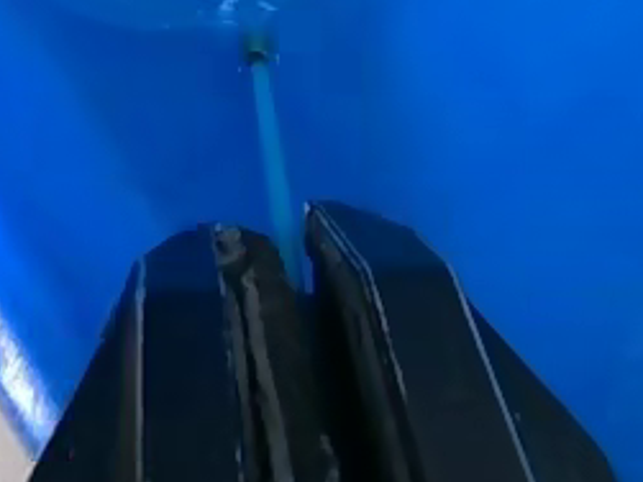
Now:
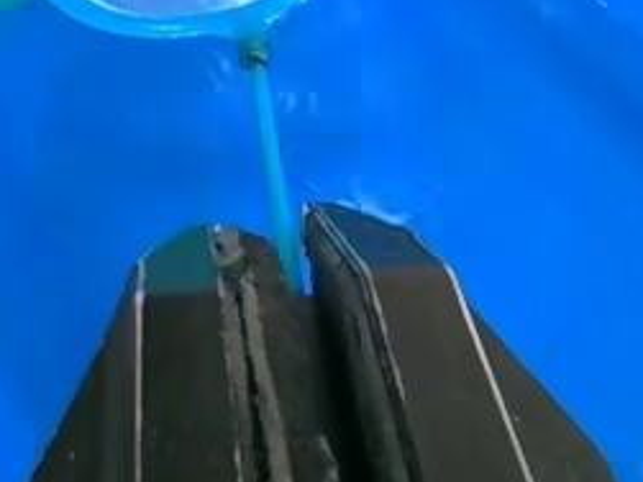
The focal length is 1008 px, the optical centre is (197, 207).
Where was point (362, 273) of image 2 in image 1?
on the gripper
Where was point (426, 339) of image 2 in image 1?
on the gripper
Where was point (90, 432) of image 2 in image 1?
on the gripper
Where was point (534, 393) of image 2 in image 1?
on the gripper
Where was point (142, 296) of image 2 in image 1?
on the gripper
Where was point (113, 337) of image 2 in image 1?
on the gripper
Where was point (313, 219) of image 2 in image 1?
on the gripper
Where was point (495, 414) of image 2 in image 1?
on the gripper
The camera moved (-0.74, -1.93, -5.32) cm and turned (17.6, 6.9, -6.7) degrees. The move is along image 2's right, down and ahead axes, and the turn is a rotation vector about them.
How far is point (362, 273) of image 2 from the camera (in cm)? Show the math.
Same point in image 1: it moves with the camera, so can't triangulate
Depth ≈ 7.3 cm
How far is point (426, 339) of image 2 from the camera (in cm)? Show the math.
Same point in image 1: it moves with the camera, so can't triangulate
Depth ≈ 6.7 cm
